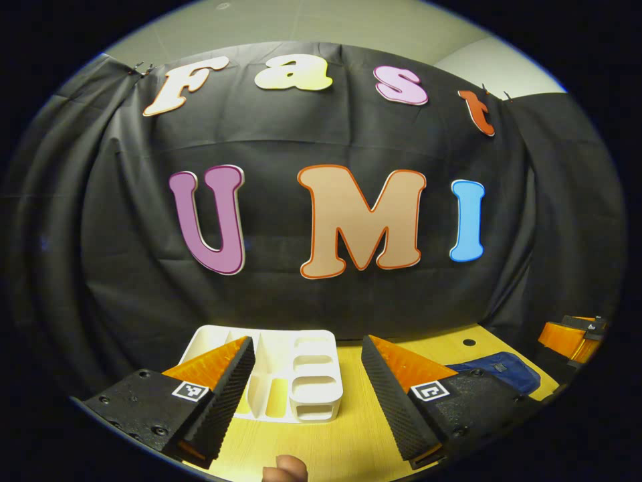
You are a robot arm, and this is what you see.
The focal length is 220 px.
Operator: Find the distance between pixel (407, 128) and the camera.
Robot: 0.496 meters from the camera.
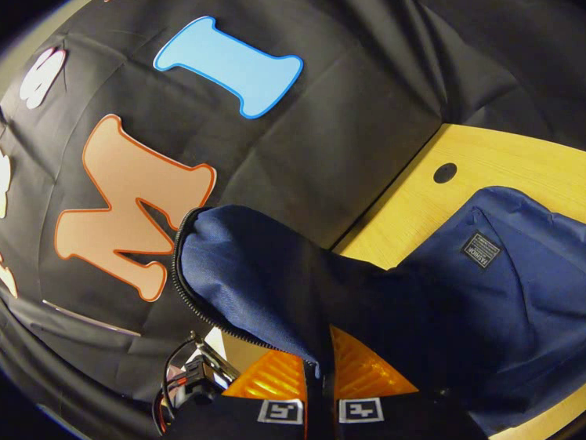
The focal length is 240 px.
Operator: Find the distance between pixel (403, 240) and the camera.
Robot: 0.339 meters from the camera.
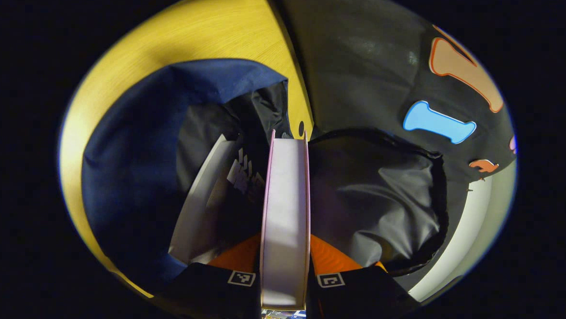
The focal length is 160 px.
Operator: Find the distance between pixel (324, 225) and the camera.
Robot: 0.145 meters from the camera.
